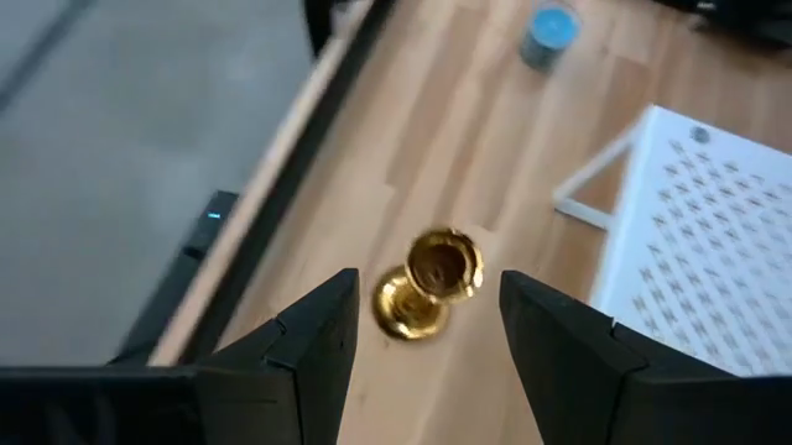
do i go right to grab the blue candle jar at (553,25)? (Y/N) Y
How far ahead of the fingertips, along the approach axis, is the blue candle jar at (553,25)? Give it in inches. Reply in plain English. Counting only the direction the gripper points, the blue candle jar at (553,25) is ahead of the jaw tips by 13.4 inches.
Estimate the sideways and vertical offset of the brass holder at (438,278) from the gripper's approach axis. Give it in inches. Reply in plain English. The sideways and vertical offset from the gripper's axis to the brass holder at (438,278) is 0.3 inches right and 1.0 inches down.
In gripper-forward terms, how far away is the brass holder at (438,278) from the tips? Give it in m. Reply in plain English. The gripper's remaining advance to be level with the brass holder at (438,278) is 0.057 metres.
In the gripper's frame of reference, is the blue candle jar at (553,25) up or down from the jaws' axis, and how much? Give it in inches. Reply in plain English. The up/down move of the end effector in its own frame that lines it up with the blue candle jar at (553,25) is 4.2 inches up.
